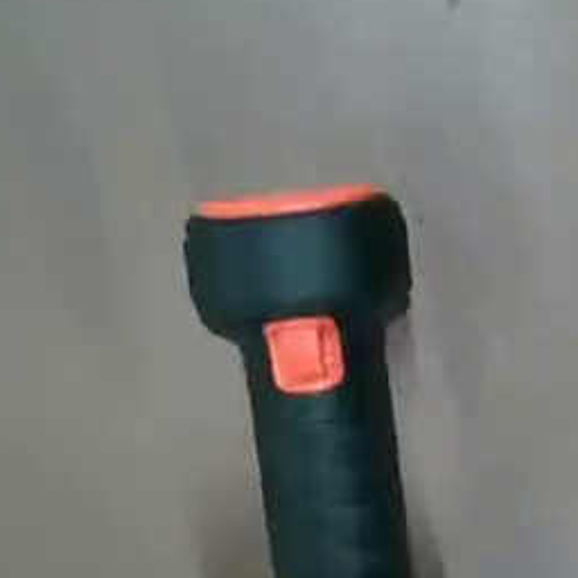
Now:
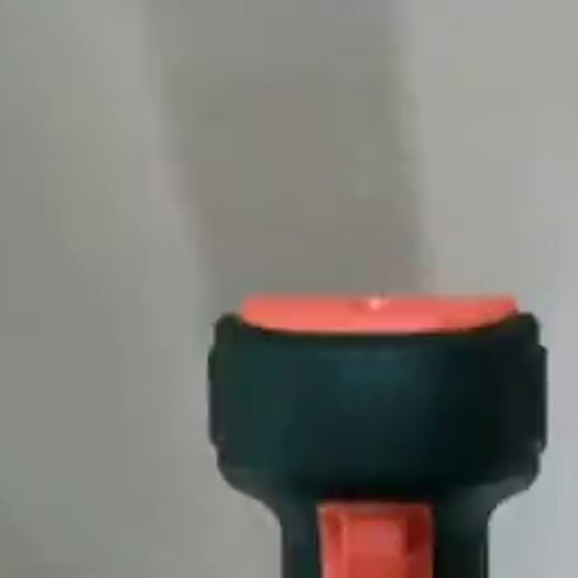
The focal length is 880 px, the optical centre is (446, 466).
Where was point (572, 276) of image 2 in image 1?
out of view
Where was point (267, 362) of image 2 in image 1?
moved
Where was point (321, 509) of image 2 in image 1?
moved
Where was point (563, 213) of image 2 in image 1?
out of view
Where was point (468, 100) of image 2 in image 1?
out of view
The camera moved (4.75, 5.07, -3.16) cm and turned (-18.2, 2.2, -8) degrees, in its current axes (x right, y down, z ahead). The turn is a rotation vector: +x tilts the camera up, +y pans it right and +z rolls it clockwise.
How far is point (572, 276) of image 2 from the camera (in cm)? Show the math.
Match in image 1: out of view, so can't triangulate
Depth: about 30.7 cm
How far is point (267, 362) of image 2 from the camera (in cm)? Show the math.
Match in image 1: it moved, so can't triangulate
Depth: about 11.6 cm
